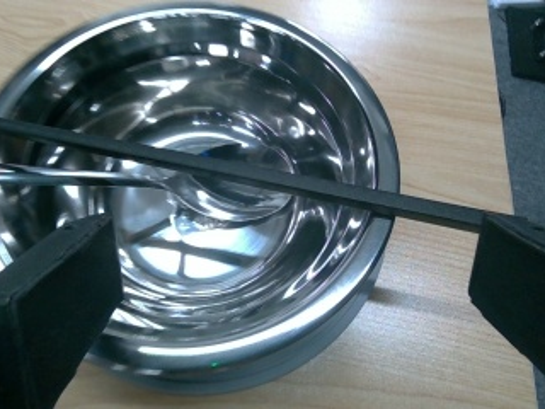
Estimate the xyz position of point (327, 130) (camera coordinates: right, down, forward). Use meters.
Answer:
(0.022, -0.030, 0.148)

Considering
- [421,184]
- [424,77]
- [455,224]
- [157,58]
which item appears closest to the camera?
[455,224]

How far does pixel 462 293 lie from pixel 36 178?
167 mm

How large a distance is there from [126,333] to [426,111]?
17.9cm

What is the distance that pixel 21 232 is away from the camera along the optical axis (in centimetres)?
11.0

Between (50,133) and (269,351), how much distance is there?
90 mm

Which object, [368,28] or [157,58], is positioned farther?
[368,28]

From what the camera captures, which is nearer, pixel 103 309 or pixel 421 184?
pixel 103 309

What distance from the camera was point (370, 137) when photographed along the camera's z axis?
129 millimetres

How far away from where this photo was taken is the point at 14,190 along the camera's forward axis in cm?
11.4

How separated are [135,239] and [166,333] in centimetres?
5.8

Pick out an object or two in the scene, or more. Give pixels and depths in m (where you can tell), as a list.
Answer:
- metal spoon (29, 172): 0.113 m
- black chopstick (183, 167)

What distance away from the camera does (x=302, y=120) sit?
15.7cm

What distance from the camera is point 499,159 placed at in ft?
0.625

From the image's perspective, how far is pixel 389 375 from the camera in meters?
0.142

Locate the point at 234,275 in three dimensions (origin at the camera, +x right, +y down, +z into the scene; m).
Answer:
(-0.015, 0.028, 0.146)

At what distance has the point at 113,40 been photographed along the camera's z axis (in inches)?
5.55

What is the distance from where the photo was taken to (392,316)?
0.498ft
